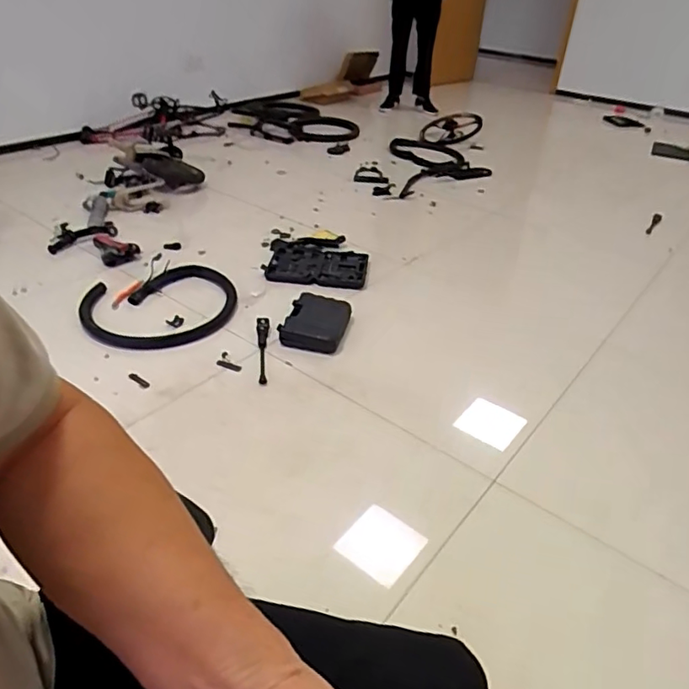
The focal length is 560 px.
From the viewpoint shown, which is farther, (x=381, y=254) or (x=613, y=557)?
(x=381, y=254)

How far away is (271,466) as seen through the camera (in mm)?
1348

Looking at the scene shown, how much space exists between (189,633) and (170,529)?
5.8 centimetres

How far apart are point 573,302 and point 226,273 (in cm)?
145.6

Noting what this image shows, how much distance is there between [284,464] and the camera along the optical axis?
4.432 ft

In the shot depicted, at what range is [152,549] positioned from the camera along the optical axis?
0.315 m

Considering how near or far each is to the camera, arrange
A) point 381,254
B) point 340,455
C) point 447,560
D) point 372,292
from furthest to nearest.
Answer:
point 381,254, point 372,292, point 340,455, point 447,560

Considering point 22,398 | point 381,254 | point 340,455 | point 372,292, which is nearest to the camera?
point 22,398

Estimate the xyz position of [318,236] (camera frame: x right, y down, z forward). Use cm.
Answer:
(-10.7, -44.9, 232.1)

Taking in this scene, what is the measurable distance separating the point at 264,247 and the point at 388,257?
50.6 cm

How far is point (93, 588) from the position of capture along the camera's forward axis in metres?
0.309

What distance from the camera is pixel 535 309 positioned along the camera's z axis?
238.0 centimetres

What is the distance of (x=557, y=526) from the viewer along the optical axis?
1219 mm

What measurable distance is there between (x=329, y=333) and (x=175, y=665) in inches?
54.77

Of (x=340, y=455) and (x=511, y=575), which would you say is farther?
(x=340, y=455)

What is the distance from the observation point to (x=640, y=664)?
97.4 cm

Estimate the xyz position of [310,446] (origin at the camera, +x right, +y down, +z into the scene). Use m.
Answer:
(-0.085, 0.254, 1.390)

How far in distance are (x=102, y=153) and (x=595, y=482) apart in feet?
8.103

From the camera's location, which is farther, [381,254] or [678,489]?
[381,254]

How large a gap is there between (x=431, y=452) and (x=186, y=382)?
0.686 metres

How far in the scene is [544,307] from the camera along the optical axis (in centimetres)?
239.5

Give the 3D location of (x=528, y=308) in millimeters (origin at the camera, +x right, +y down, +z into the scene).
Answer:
(781, -152, 2375)

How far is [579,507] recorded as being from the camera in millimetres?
1624
